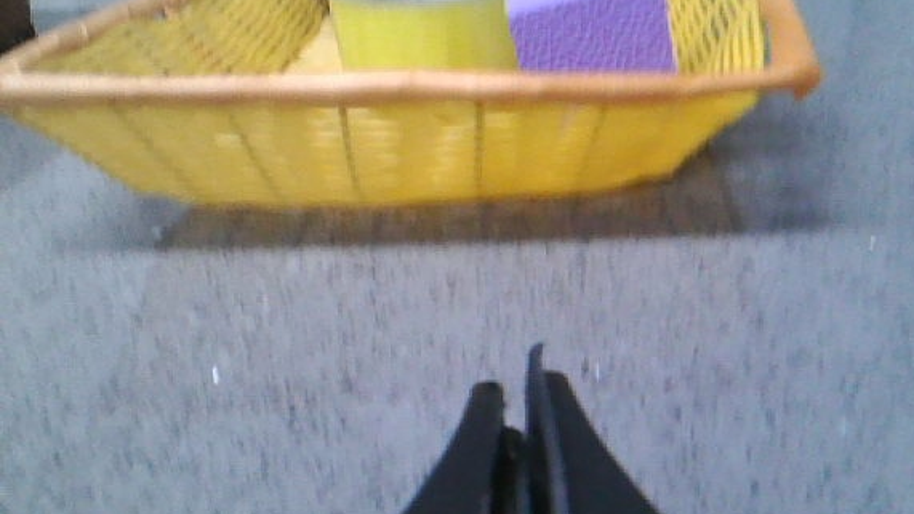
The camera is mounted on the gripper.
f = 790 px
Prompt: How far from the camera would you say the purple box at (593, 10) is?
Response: 294 mm.

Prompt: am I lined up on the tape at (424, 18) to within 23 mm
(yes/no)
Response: No.

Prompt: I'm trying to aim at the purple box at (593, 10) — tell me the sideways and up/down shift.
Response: 27 mm right, 42 mm up.

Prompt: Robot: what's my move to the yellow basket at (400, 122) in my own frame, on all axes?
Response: 41 mm left, 8 mm up, 170 mm forward.

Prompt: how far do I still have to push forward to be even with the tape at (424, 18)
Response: 258 mm.

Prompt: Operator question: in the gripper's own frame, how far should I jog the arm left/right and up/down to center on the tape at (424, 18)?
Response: 41 mm left, 34 mm up.

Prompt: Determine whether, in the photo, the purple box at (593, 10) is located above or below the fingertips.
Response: Above.

